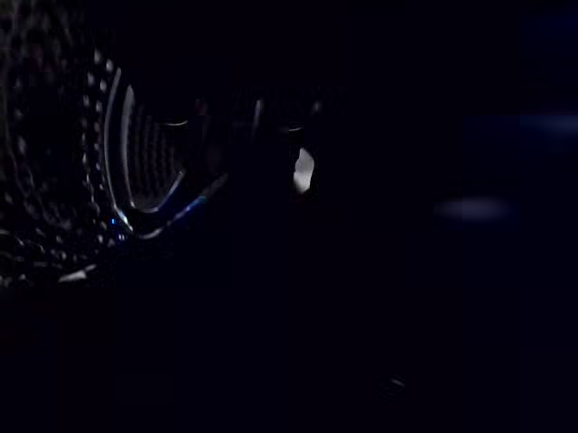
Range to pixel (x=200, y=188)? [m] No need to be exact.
0.08 meters
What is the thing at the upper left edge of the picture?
A dark curved surface dotted with holes
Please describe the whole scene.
The picture is almost entirely black, with faint bluish patches towards the right. Some curved surfaces and bright edges catch a little light in the upper part, but most of the surroundings can't be made out.
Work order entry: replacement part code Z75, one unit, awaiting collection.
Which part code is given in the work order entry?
The part code given is Z75.
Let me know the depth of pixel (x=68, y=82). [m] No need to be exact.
0.07 meters
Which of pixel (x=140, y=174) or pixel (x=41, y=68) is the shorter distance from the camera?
pixel (x=41, y=68)
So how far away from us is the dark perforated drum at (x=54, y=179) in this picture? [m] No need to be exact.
0.07 meters
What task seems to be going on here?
The view is too dark to tell for certain, but the camera seems to be close to or inside something with a perforated surface.
